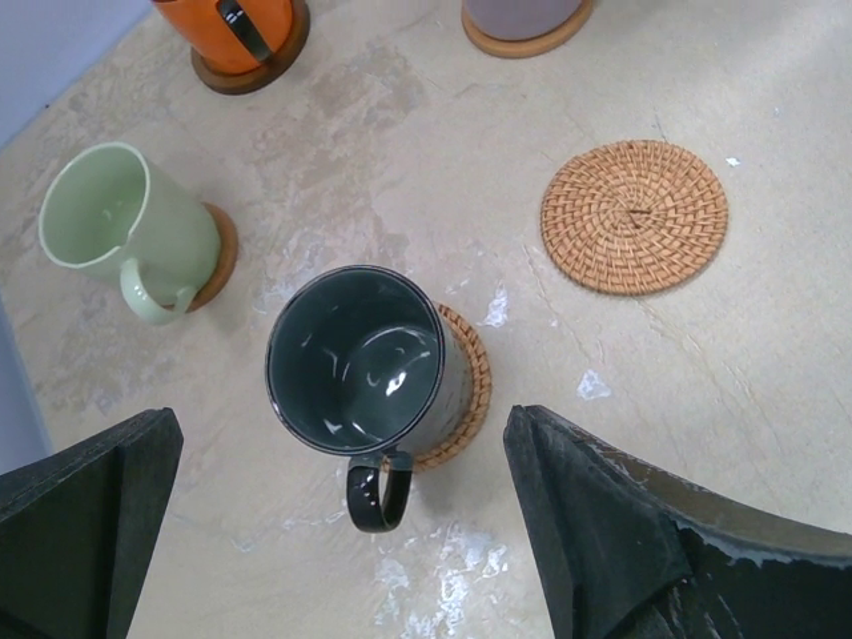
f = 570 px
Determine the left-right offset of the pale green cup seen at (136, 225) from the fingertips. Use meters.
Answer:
0.134 m left
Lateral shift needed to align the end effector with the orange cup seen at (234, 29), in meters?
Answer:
0.087 m left
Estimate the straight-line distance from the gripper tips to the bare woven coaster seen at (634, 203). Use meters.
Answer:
0.258 m
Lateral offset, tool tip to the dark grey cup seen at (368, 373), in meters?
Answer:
0.004 m right
